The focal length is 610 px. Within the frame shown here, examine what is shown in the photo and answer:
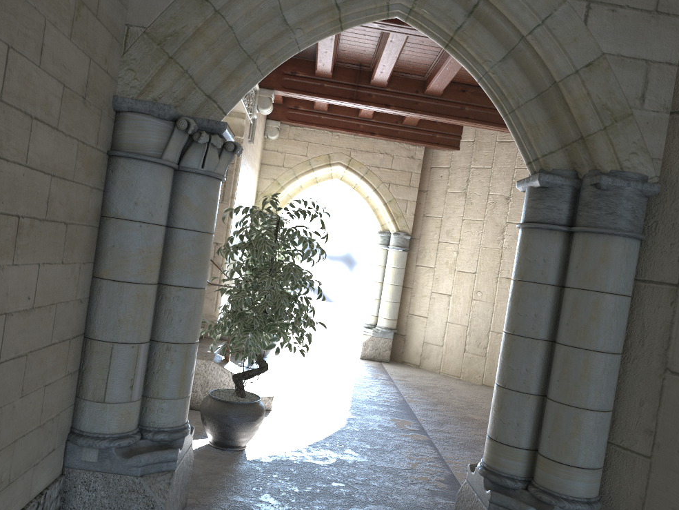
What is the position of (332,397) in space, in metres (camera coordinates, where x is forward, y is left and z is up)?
(5.59, 0.06, -1.32)

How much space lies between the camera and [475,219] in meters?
7.85

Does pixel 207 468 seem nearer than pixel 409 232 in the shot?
Yes

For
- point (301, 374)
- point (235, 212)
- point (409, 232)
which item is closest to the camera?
point (235, 212)

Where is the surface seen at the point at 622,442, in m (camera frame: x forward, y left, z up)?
(2.46, -1.15, -0.76)

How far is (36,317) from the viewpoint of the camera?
188 centimetres

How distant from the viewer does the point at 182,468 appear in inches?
101

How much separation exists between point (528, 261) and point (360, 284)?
24.6ft

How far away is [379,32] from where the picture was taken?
5.57m

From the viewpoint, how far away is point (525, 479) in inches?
99.3

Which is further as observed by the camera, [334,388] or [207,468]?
[334,388]

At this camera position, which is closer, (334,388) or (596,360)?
(596,360)

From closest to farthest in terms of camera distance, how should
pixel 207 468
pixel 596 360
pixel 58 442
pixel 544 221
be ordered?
pixel 58 442 < pixel 596 360 < pixel 544 221 < pixel 207 468

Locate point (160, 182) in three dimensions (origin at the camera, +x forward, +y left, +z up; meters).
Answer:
(2.35, 0.69, 0.28)

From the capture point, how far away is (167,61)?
92.0 inches

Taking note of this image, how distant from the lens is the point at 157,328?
2455 mm

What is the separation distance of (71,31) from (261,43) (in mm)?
832

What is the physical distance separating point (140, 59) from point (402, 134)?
603 centimetres

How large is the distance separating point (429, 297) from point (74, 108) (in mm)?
6628

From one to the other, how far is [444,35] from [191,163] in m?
1.17

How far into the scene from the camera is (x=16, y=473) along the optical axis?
188 cm

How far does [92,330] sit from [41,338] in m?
0.35

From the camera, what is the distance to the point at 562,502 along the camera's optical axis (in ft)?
7.76
